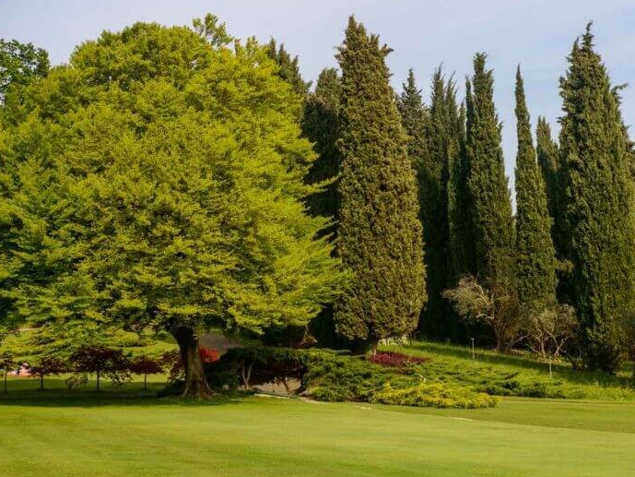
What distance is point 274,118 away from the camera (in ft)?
114

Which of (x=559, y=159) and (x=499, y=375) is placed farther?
(x=559, y=159)

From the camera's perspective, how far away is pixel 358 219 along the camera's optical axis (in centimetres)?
4010

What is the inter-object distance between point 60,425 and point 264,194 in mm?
13535

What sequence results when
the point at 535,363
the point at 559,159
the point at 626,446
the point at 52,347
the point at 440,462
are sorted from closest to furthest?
the point at 440,462 < the point at 626,446 < the point at 52,347 < the point at 535,363 < the point at 559,159

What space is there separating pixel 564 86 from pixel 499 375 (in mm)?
34381

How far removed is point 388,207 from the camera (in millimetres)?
40239

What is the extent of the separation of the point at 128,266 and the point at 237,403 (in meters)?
6.16

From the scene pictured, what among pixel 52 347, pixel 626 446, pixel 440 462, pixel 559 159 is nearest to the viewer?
pixel 440 462

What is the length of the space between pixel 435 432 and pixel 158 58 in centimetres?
2252

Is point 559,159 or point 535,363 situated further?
point 559,159

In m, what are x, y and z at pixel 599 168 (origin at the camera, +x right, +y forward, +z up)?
(13.71, 40.14, 3.41)

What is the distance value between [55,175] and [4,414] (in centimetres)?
1115

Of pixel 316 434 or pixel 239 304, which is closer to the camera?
pixel 316 434

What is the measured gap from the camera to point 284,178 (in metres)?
34.6

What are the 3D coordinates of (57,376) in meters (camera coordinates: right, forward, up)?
(-13.77, 45.42, -7.34)

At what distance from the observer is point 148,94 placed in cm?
3247

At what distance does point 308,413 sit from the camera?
25687 millimetres

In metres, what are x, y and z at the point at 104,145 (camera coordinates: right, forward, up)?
(-7.75, 31.07, 3.40)

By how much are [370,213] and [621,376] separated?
1381 cm

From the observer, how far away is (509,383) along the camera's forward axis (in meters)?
32.3

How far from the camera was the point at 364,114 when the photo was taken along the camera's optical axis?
40.5m

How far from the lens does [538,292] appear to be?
1855 inches
